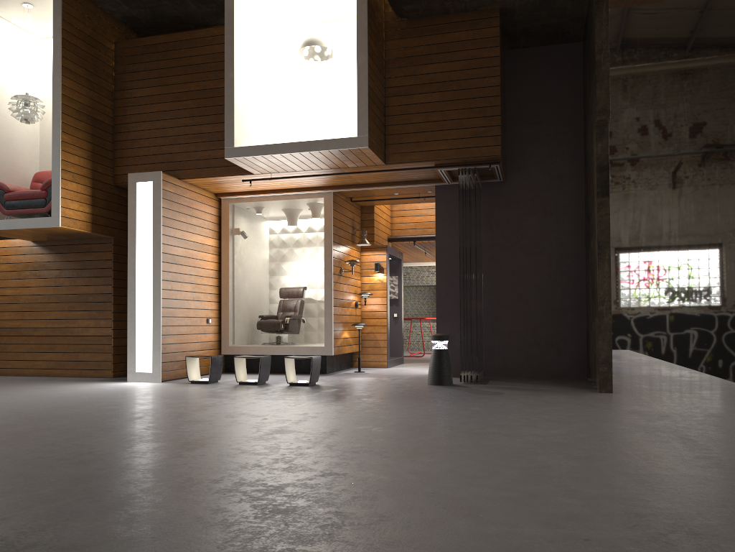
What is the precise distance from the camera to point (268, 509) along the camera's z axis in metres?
2.87

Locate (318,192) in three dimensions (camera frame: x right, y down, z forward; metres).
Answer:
(-0.81, -1.90, 10.52)

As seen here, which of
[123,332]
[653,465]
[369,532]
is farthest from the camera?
[123,332]

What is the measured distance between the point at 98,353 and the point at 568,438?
313 inches

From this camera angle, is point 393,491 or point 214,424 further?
point 214,424

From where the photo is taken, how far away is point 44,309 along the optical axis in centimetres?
1038

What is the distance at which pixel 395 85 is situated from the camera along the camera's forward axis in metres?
8.91

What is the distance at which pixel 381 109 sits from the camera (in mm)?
8771

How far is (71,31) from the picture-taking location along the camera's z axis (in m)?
9.21

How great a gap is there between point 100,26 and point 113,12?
372 mm

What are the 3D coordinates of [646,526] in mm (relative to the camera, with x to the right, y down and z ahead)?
(1143, 895, 2607)

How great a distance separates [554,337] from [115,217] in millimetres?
7110

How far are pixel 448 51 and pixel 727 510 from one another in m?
7.39

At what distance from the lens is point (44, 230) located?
9281 millimetres

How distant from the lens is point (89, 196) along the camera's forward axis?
375 inches

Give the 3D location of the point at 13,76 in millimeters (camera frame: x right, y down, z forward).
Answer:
(-5576, -3643, 10028)

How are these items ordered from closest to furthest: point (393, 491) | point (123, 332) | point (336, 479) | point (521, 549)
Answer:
point (521, 549), point (393, 491), point (336, 479), point (123, 332)

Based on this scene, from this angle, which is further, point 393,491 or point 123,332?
point 123,332

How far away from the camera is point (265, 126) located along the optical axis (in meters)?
9.48

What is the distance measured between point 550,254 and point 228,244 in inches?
210

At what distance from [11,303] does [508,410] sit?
8638 mm

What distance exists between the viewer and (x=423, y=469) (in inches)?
143

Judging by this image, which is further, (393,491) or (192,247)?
(192,247)
